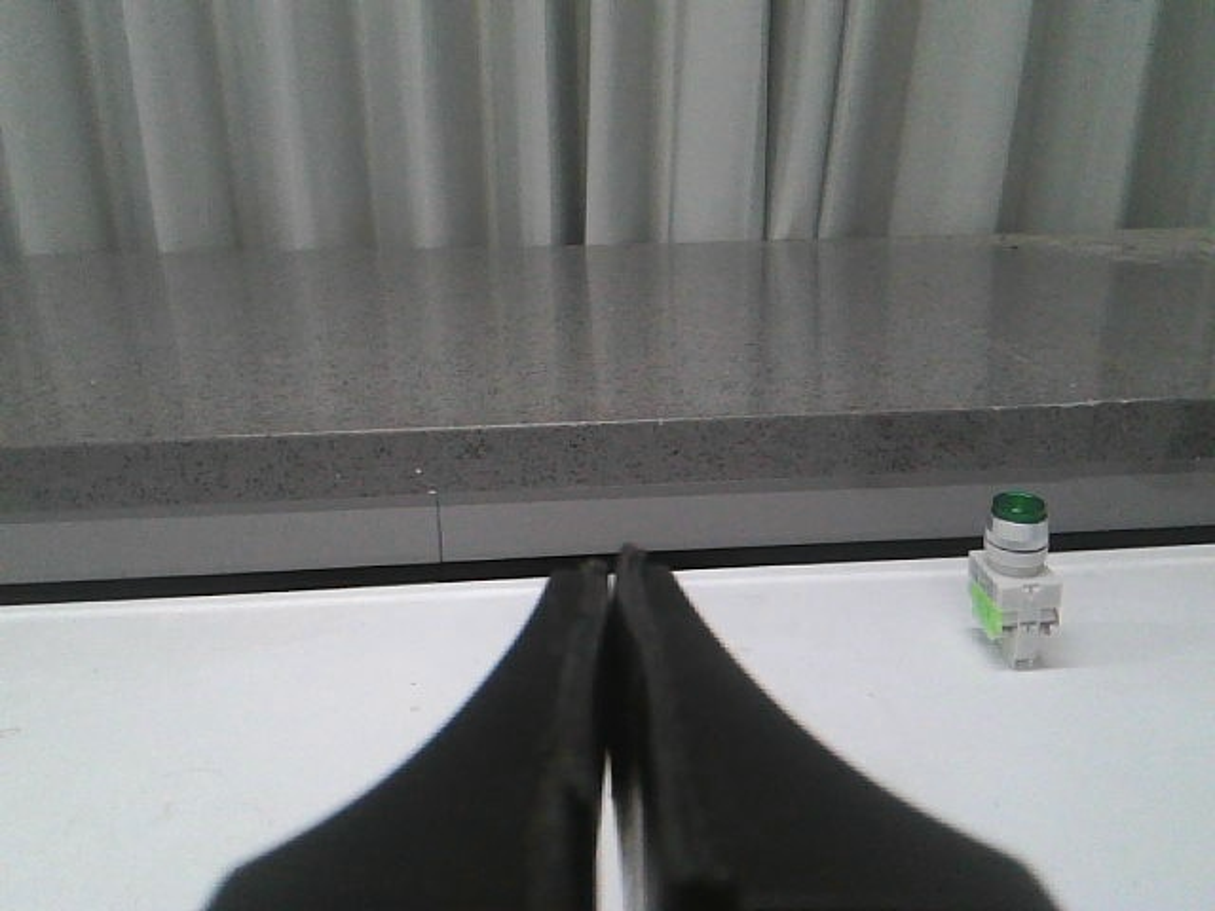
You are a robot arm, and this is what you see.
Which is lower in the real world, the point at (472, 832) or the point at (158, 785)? The point at (158, 785)
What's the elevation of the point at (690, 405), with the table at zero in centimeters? Approx. 9.5 cm
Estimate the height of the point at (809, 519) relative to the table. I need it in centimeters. Approx. 2.4 cm
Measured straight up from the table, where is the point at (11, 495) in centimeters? Approx. 6.8 cm
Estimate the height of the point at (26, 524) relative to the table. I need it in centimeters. Approx. 4.7 cm
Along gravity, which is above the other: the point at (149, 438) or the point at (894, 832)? The point at (894, 832)
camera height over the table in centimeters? Approx. 27.1 cm
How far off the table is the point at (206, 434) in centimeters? Approx. 9.5 cm
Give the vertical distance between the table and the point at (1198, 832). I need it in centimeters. Approx. 0.0 cm
